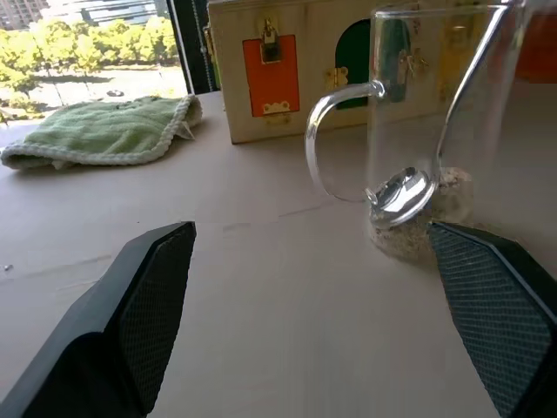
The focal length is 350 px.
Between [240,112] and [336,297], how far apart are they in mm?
214

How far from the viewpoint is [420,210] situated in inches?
6.53

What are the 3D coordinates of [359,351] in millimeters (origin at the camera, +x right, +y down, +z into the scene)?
(34, 60, 147)

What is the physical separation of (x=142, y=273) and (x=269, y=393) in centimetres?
9.3

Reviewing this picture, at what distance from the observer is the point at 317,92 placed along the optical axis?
1.061ft

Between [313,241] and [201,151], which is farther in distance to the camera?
[201,151]

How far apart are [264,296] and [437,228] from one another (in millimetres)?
104

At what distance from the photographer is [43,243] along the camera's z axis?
0.798 ft

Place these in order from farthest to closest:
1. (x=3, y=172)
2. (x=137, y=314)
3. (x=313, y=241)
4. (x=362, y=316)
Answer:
1. (x=3, y=172)
2. (x=313, y=241)
3. (x=362, y=316)
4. (x=137, y=314)

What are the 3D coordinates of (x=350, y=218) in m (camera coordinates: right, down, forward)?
(0.046, 0.003, 0.224)

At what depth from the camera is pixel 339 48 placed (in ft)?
1.003

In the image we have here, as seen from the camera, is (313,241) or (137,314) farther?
(313,241)

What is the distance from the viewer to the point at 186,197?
278 millimetres

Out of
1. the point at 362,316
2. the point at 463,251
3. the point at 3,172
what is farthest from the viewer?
the point at 3,172

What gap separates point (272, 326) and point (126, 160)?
0.231 meters

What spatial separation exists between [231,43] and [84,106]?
22.0 centimetres

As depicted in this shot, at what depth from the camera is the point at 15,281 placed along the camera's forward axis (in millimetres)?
212

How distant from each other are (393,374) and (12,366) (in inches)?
6.91

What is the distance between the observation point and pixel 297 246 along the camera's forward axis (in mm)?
208

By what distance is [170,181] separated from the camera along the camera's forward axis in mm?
305

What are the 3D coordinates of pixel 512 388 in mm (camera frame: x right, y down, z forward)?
(46, 35, 66)

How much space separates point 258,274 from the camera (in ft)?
0.628
